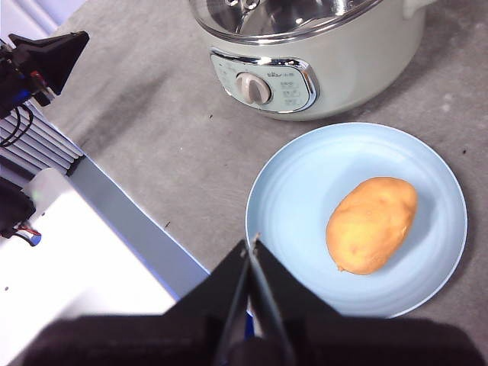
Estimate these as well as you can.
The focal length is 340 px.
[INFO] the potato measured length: 9.3 cm.
